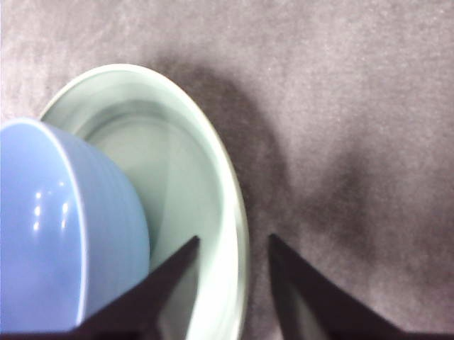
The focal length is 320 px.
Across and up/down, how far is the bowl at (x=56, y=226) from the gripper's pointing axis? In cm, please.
left by 10.6 centimeters, down by 2.9 centimeters

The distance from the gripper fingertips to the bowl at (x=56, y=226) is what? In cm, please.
12.7 centimeters

